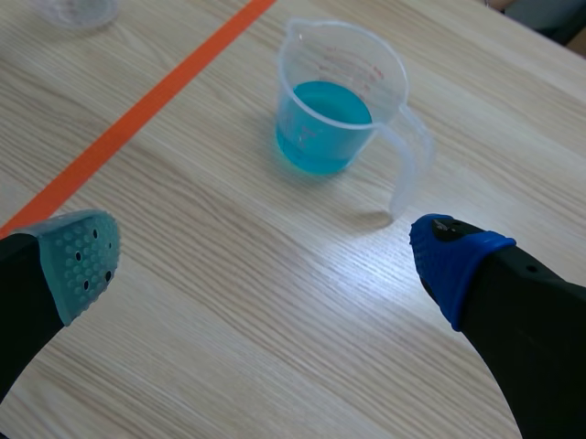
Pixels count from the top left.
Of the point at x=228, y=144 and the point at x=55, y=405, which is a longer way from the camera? point at x=228, y=144
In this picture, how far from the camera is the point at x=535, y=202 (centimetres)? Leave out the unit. 33.7
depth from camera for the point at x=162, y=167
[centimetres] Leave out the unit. 28.9
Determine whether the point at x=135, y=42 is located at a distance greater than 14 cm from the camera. yes
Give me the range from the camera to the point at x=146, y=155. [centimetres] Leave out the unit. 29.1
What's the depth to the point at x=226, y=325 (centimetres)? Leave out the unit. 25.2
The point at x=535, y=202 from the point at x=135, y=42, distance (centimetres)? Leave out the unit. 40.7
